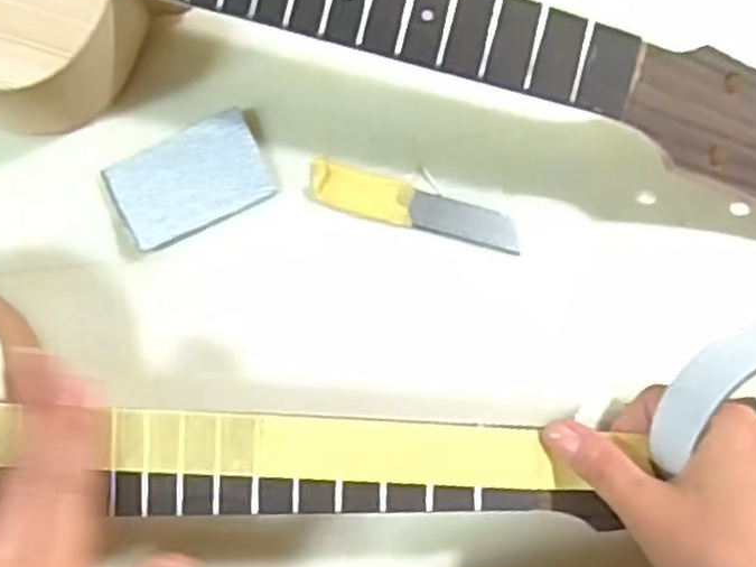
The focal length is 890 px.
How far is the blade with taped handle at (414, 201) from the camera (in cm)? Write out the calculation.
Edge pixels: (309, 180), (517, 232)
Real span ~ 10.0 cm
Span in pixels = sqrt((517 - 309)**2 + (232 - 180)**2) = 214 px
Depth = focal length * real span / span in pixels = 890 * 10.0 / 214 = 41.6 cm
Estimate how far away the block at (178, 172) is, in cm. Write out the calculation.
Edge pixels: (117, 215), (261, 148)
Real span ~ 7.2 cm
Span in pixels = sqrt((261 - 117)**2 + (215 - 148)**2) = 159 px
Depth = focal length * real span / span in pixels = 890 * 7.2 / 159 = 40.3 cm
